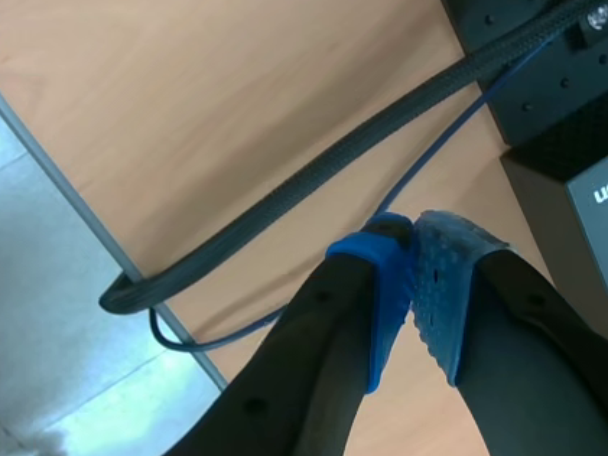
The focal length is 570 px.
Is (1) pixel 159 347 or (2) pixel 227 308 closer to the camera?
(2) pixel 227 308

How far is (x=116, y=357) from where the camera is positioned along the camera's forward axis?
117.8cm

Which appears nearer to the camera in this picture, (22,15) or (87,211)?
(22,15)

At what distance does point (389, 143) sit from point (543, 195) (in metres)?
0.100

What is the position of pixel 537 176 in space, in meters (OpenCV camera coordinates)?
(0.138, -0.030, 0.323)

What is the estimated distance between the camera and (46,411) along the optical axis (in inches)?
47.11

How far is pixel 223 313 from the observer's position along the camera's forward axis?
0.377 m

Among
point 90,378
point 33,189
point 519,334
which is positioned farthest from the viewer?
point 90,378

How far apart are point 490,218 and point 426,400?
0.148 m

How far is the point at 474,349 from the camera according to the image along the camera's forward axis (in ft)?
0.333

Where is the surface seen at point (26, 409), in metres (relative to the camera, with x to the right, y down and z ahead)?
(-0.548, 0.361, 1.188)

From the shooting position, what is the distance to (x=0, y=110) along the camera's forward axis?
1.052ft

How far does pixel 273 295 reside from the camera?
37.8 centimetres

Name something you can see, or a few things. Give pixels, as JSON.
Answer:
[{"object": "cable", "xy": [329, 169]}]

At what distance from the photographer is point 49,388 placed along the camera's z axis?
46.51 inches

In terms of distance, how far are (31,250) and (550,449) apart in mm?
1145

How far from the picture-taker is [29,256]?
109.4 centimetres

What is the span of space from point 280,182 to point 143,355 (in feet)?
3.060
